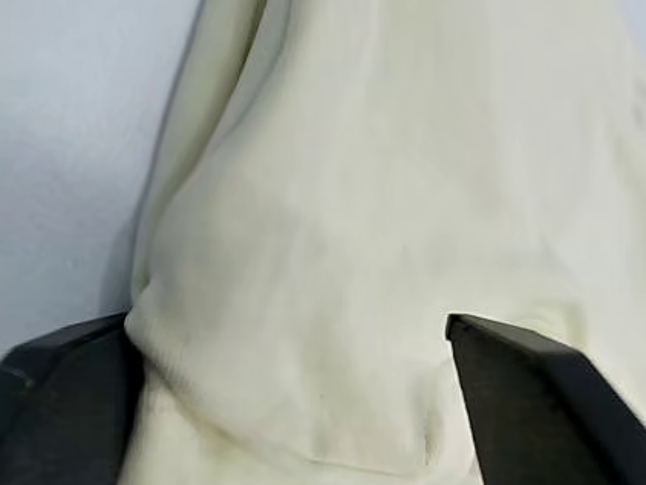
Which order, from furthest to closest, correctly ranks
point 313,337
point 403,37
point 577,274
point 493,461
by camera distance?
point 577,274 → point 403,37 → point 313,337 → point 493,461

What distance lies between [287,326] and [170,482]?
37mm

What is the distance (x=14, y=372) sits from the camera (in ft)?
0.194

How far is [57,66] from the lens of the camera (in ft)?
0.290

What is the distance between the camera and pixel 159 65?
10.0 centimetres

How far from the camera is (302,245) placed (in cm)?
9.8

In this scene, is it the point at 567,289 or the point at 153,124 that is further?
the point at 567,289

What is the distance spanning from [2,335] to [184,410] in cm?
3.6

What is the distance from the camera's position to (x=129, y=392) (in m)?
0.078

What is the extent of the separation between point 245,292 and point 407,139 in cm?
6.6

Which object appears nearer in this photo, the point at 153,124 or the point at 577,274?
the point at 153,124

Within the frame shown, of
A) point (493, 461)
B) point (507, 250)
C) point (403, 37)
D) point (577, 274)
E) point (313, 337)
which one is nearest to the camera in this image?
point (493, 461)

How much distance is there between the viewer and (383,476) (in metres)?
0.118

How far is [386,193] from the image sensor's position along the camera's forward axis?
121mm

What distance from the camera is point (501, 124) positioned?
0.536 feet

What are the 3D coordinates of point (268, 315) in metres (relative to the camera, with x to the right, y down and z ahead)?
(-0.011, 0.015, 0.092)

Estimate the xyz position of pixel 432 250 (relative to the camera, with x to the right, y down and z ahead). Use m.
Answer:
(0.031, 0.002, 0.134)

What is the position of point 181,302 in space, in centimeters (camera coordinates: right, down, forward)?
(-2.5, 1.1, 8.1)

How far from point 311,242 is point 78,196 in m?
0.047

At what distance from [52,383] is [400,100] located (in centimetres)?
10.4

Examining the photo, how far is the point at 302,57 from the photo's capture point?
10.2 centimetres

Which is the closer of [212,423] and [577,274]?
[212,423]

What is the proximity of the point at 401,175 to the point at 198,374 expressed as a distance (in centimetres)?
7.5
